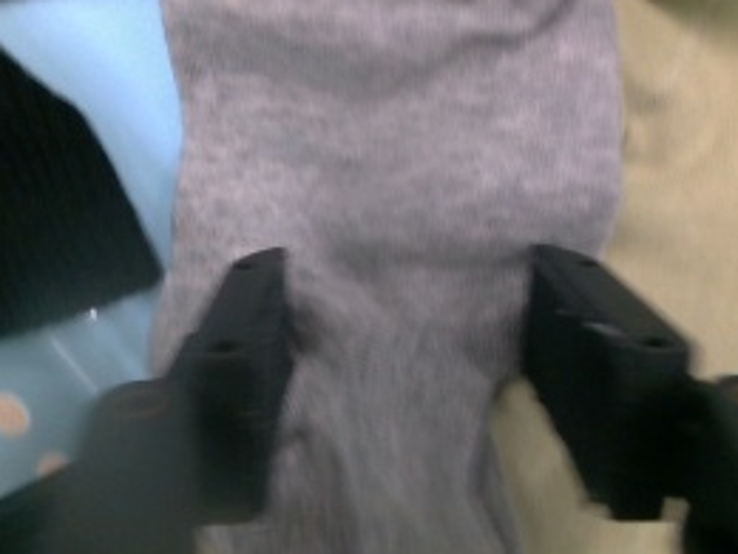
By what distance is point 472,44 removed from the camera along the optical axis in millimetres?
95

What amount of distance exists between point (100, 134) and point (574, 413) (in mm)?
106

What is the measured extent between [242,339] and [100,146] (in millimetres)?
73

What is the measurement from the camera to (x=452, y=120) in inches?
3.81

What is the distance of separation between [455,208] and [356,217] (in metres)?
0.016

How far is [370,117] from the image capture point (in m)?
0.099

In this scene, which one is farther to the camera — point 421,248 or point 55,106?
point 55,106

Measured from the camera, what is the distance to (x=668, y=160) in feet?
0.344

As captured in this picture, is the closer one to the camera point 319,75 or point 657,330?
point 657,330

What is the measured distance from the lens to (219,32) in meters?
0.097

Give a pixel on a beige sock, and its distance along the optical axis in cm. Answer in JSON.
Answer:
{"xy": [730, 132], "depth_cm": 10.8}

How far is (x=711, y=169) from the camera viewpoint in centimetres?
10.8

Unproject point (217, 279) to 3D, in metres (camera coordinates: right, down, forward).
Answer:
(-0.026, 0.000, 0.107)

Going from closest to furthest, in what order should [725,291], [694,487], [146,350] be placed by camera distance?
[694,487]
[725,291]
[146,350]

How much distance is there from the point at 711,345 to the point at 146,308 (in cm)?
10.9

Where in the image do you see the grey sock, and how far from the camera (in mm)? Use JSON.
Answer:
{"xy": [393, 132], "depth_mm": 98}

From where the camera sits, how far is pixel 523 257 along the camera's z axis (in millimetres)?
98

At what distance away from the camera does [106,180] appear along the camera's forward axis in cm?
12.5

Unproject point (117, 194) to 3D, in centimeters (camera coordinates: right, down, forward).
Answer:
(-5.2, -1.7, 12.6)
